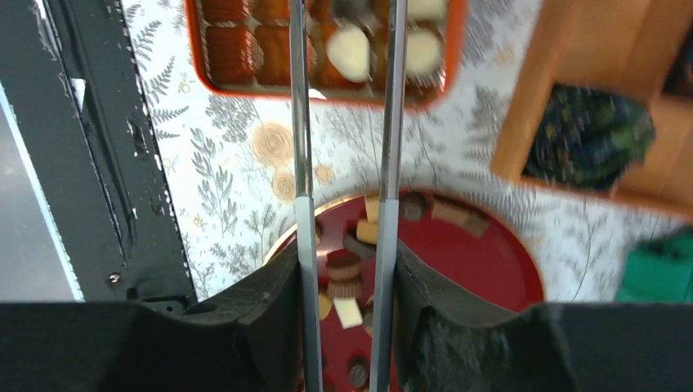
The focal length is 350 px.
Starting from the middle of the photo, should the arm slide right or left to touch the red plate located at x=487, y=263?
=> right
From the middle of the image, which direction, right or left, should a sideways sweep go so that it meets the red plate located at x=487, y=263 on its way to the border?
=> right
